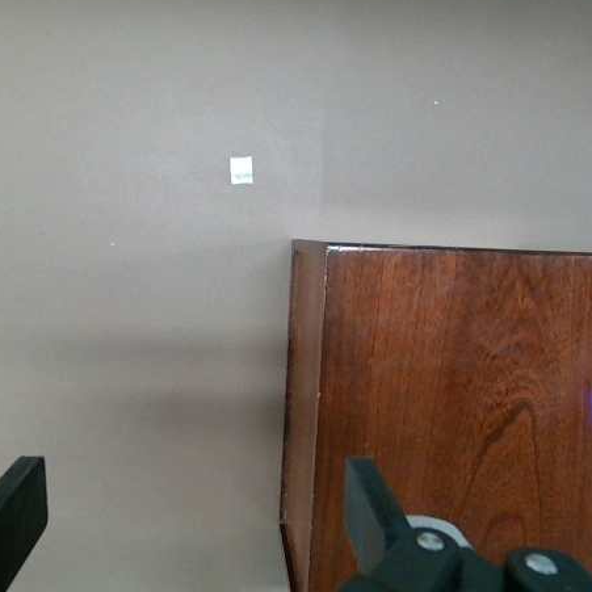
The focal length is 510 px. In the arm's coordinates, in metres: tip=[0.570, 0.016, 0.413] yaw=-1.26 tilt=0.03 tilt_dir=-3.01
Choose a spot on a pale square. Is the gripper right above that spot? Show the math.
Pale square: at (243, 168)
Spot straight below the gripper: (221, 295)
Offset right in the picture ≈ 0.028 m
Offset up in the picture ≈ 0.141 m
Picture right, in the arm's axes = (cos(yaw), sin(yaw)) = (cos(-1.26), sin(-1.26)) = (0.306, -0.952)
Picture up, in the arm's axes = (-sin(yaw), cos(yaw)) = (0.952, 0.306)
Move = offset right * picture right + offset up * picture up = 0.028 * (0.306, -0.952) + 0.141 * (0.952, 0.306) = (0.143, 0.016) m
Target = tip + move = (0.570, 0.016) + (0.143, 0.016) = (0.713, 0.032) m
Distance to move = sqrt(0.143^2 + 0.016^2) = 0.144 m
Lined up (within 0.02 m)? 0.144 >= 0.02, so no
